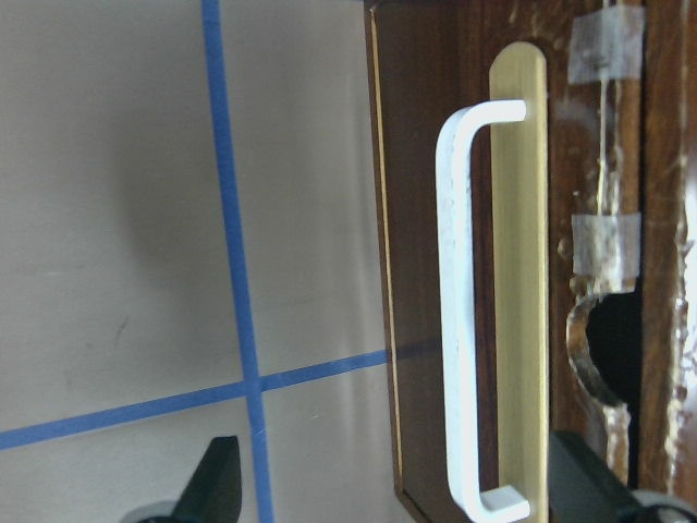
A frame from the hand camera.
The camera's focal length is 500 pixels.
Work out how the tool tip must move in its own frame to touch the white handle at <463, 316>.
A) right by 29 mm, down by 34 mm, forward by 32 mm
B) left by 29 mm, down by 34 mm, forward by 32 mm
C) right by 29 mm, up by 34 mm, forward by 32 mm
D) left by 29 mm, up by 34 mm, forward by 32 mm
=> C) right by 29 mm, up by 34 mm, forward by 32 mm
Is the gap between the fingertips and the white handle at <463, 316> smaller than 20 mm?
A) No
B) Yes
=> A) No
